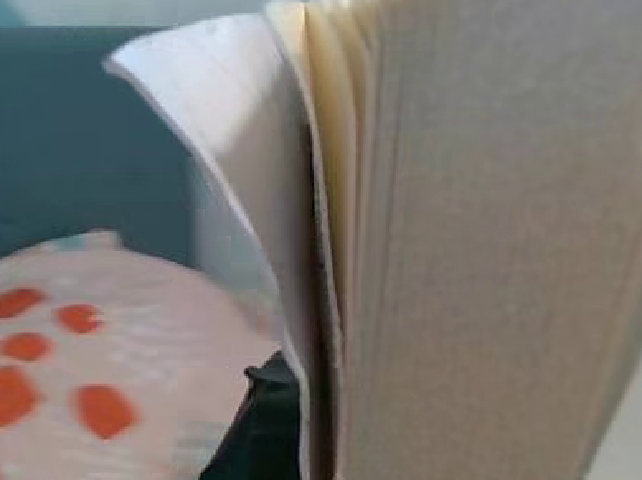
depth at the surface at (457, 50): 5.5 centimeters.
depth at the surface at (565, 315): 5.8 centimeters.
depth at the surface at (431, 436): 6.0 centimeters.
